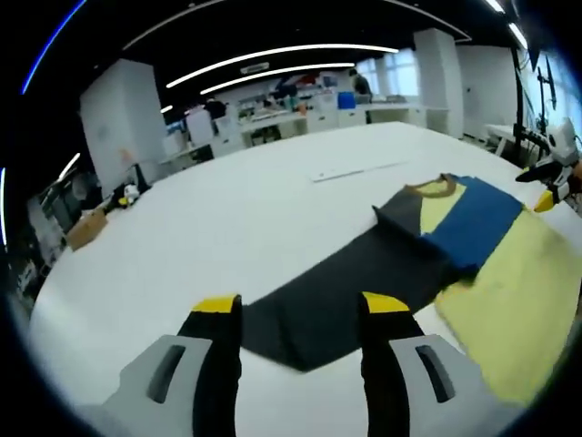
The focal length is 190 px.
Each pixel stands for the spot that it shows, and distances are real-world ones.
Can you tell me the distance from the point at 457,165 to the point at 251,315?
59.5 cm

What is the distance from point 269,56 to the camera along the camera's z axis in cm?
380.8

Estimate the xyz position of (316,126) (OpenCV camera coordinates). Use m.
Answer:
(0.202, -1.075, 2.160)

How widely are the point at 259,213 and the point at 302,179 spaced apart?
152 millimetres

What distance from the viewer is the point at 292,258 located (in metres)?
0.25

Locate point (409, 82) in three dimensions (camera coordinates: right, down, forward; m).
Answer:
(2.673, -3.207, 3.272)

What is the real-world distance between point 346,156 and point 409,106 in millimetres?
2624

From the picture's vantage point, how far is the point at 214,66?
3238 millimetres

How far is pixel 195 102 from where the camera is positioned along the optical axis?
390.8 cm

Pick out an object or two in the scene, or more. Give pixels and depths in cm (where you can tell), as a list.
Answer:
- dark grey sleeve [355,287]: 19.4 cm
- cardboard box [82,229]
- white table [227,209]: 40.7 cm

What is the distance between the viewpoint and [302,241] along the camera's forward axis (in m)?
0.28

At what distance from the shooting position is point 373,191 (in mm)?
358

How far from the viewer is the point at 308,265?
0.777 ft

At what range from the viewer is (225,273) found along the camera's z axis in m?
0.25

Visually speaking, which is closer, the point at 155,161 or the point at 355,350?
the point at 355,350

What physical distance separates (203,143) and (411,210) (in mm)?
2338

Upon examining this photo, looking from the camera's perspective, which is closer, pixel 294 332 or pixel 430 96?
pixel 294 332

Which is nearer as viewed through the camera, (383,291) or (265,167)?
(383,291)
